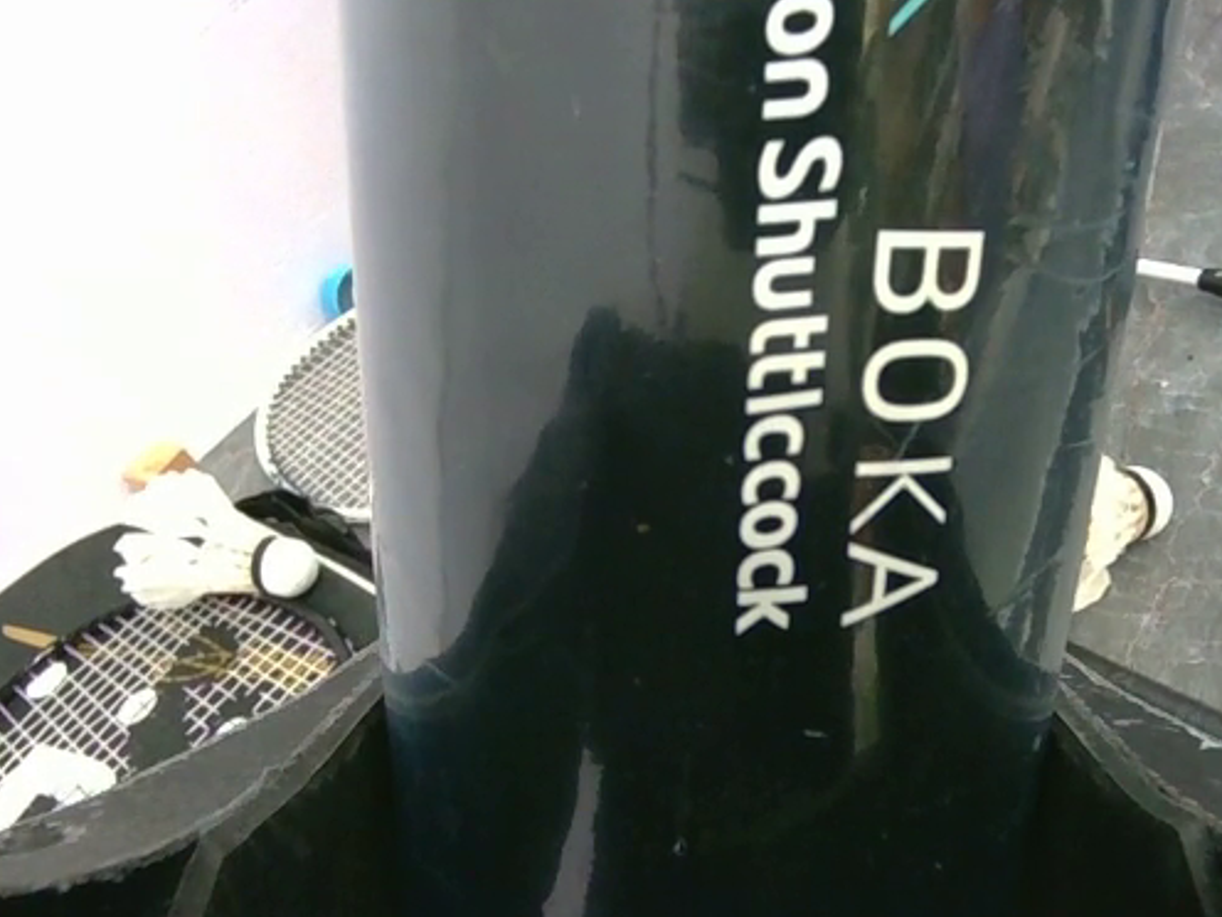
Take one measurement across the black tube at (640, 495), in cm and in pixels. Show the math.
Physical span ~ 5.8 cm
Endpoints: (375, 495), (1087, 495)
Apparent span = 1087 - 375 = 712 px
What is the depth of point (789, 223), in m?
0.068
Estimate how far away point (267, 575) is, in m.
0.480
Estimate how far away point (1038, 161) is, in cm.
7.1
